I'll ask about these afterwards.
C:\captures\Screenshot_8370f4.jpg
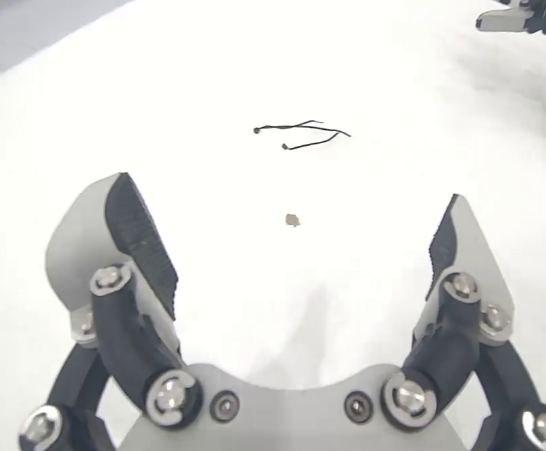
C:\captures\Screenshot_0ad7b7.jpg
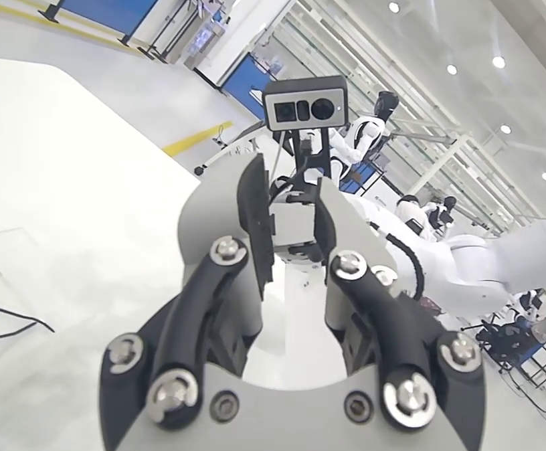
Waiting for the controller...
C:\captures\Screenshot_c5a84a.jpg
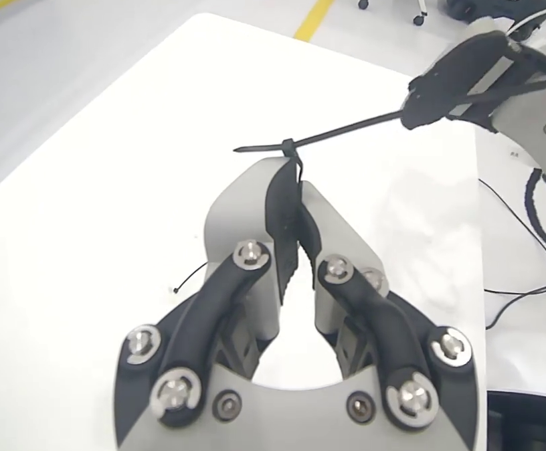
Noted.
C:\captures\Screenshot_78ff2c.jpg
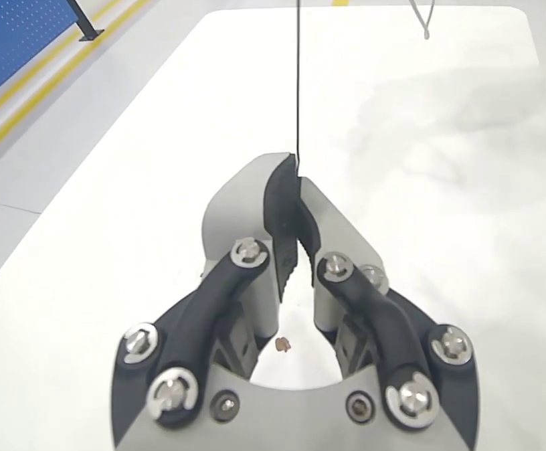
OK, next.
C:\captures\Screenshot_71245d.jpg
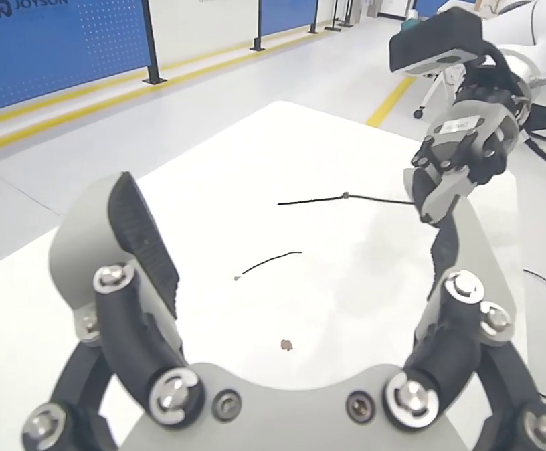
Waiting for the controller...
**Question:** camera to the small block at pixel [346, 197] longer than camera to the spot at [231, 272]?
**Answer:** yep

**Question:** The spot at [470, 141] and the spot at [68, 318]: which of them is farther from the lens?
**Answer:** the spot at [68, 318]

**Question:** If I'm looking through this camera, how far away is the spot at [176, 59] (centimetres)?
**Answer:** 248.8 cm

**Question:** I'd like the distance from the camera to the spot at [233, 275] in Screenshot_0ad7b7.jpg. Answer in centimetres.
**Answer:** 8.4 cm

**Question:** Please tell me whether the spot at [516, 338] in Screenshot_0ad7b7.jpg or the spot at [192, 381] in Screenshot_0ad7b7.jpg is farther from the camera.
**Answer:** the spot at [516, 338] in Screenshot_0ad7b7.jpg

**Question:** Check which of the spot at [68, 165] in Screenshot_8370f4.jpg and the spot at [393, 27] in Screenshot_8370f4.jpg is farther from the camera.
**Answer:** the spot at [393, 27] in Screenshot_8370f4.jpg

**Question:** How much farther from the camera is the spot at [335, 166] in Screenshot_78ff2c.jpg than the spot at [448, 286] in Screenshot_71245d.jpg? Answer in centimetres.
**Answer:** 27.8 cm

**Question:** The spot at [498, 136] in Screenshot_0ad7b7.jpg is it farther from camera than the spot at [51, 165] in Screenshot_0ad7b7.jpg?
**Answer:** yep

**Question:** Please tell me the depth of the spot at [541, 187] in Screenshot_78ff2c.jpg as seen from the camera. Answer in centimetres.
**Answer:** 29.4 cm

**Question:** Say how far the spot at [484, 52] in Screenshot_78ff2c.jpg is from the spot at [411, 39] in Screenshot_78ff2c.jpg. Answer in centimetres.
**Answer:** 10.6 cm

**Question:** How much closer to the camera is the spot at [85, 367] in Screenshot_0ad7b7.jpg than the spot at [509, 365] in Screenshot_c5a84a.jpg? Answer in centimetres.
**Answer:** 36.8 cm

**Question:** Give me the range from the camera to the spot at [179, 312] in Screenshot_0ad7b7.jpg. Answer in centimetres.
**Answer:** 7.7 cm

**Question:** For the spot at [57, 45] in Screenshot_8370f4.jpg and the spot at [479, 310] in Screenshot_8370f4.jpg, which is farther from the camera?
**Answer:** the spot at [57, 45] in Screenshot_8370f4.jpg

